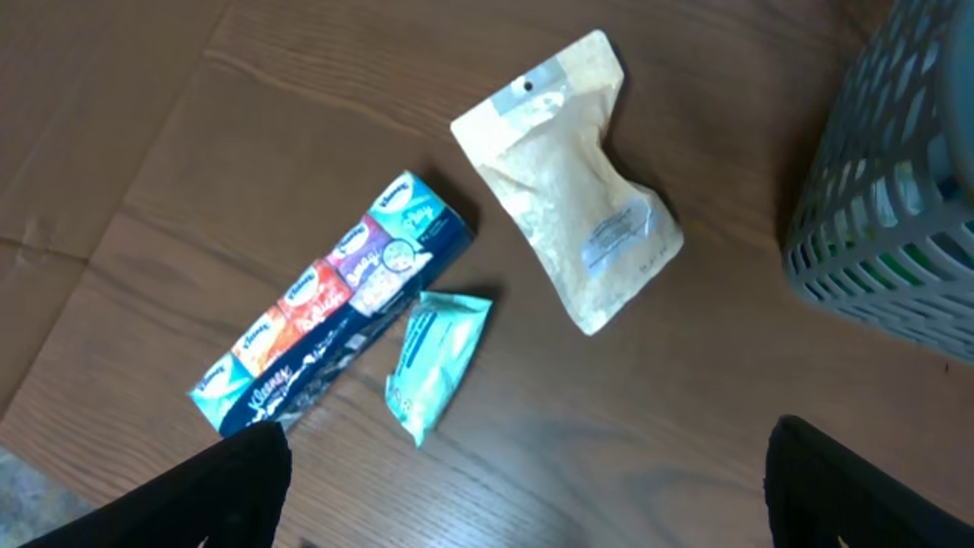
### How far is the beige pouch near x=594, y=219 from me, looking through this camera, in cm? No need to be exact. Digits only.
40

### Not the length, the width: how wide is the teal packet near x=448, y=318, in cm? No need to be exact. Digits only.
5

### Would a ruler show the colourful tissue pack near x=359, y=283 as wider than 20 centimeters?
no

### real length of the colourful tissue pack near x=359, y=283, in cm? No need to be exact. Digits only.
26

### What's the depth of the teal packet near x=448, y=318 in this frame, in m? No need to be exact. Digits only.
0.39

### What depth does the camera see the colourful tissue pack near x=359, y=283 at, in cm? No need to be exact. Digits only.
40

